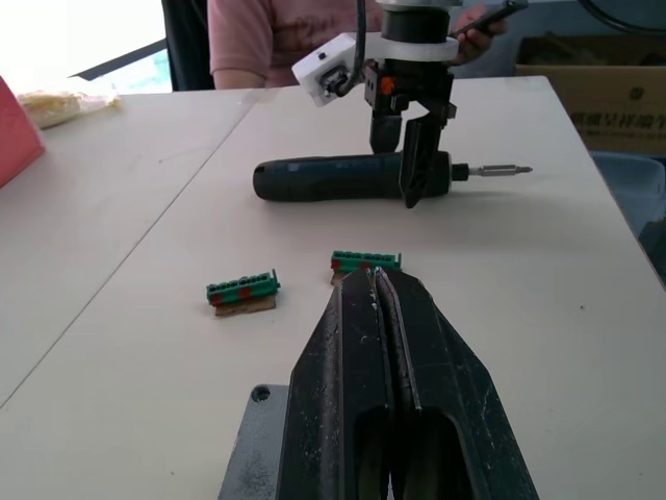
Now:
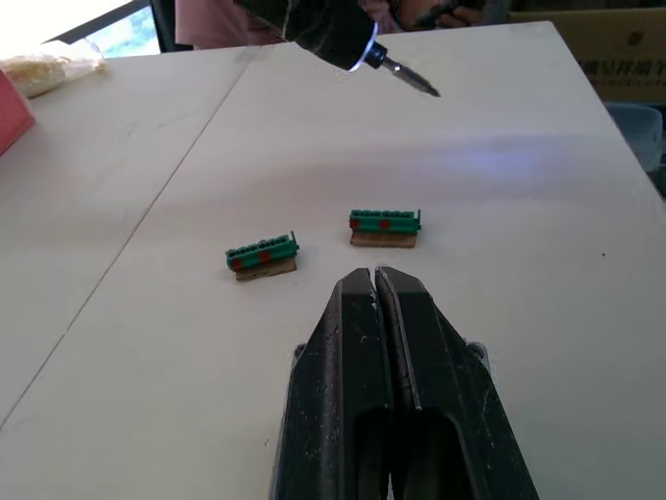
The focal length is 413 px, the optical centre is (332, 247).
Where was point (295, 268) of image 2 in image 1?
[273, 306]
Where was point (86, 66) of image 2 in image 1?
[100, 101]
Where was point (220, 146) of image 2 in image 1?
[216, 182]
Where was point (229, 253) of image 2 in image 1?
[210, 288]
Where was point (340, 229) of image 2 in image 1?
[322, 270]
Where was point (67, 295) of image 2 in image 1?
[48, 322]
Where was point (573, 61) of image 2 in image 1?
[565, 115]
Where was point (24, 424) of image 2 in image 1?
out of view
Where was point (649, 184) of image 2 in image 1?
[632, 238]
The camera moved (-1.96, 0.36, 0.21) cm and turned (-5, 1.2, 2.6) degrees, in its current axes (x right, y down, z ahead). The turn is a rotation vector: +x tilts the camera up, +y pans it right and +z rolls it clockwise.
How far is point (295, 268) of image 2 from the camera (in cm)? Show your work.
Match in image 1: (273, 306)
Lens distortion: small
Corrected for the turn = (273, 306) rotated by (5, -1.2, -2.6) degrees = (267, 273)
Parallax in x = 267 - 295 = -28 px
Pixels from centre = 267 - 332 = -65 px
Depth = (focal length * move right - pixels from centre * move ahead) / parallax = (413 * (-1.96) - (-65) * 0.21) / (-28) = (-809.48 - (-13.65)) / (-28) = -795.83 / (-28) = 28.4 cm
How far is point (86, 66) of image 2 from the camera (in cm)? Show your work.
Match in image 1: (100, 101)
Lens distortion: small
Corrected for the turn = (100, 101) rotated by (5, -1.2, -2.6) degrees = (73, 68)
Parallax in x = 73 - 86 = -13 px
Pixels from centre = 73 - 332 = -259 px
Depth = (focal length * move right - pixels from centre * move ahead) / parallax = (413 * (-1.96) - (-259) * 0.21) / (-13) = (-809.48 - (-54.39)) / (-13) = -755.09 / (-13) = 58.1 cm
